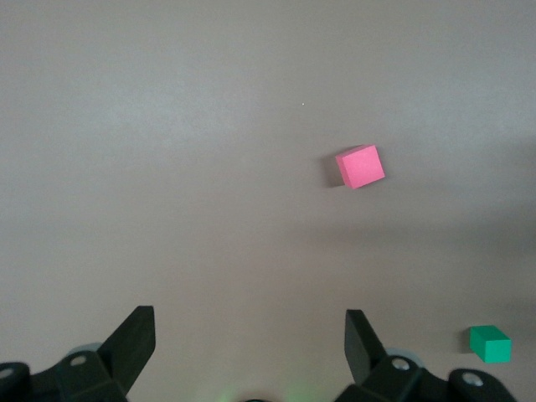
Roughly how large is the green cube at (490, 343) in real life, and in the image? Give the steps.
Real span ~ 7.0 cm
Opposite edges: (490, 326), (490, 362)
Span in pixels = 362 - 326 = 36 px
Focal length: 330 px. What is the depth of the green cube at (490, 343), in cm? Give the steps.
Depth = focal length * real span / span in pixels = 330 * 7.0 / 36 = 64.2 cm
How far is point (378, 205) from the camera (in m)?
0.629
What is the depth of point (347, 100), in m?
0.593
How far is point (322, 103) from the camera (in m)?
0.594
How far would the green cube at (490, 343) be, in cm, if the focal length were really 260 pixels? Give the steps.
Depth = focal length * real span / span in pixels = 260 * 7.0 / 36 = 50.6 cm
